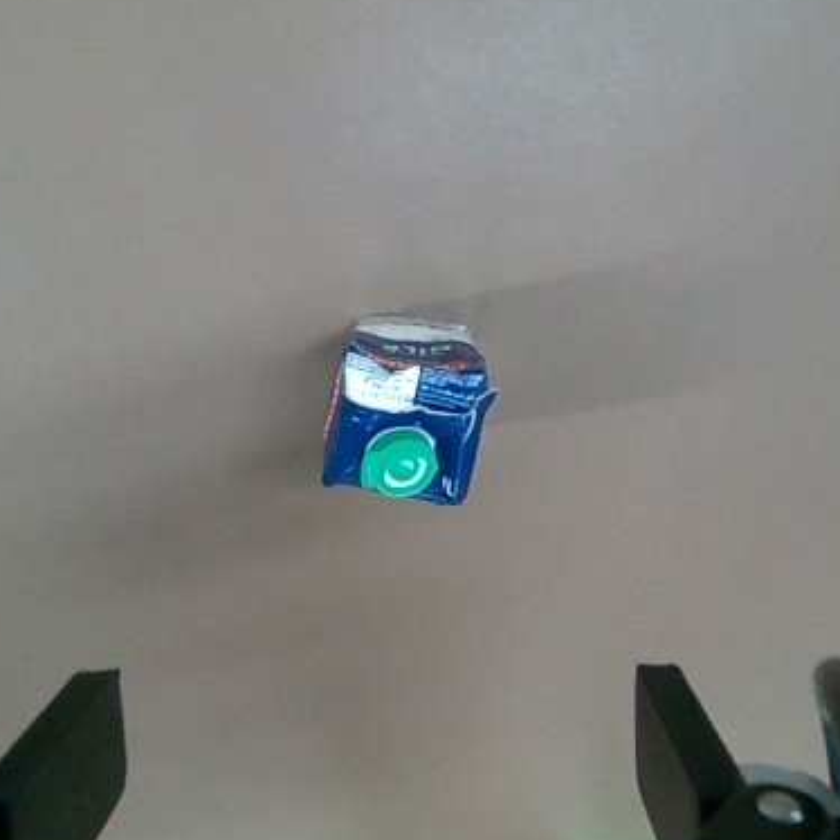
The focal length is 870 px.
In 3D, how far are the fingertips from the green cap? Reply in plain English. About 22.8 centimeters straight-line.
